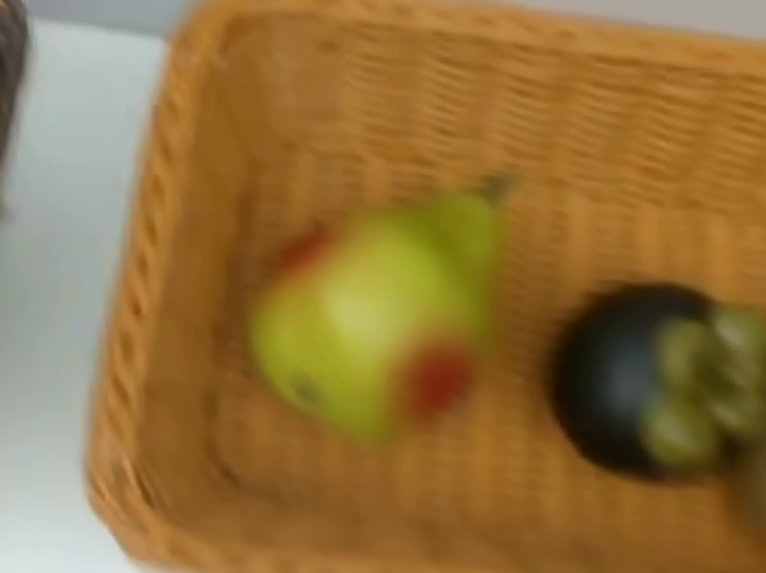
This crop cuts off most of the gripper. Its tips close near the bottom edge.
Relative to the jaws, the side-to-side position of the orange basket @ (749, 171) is 17.5cm right.
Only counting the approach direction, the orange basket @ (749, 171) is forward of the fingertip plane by 34.0cm.
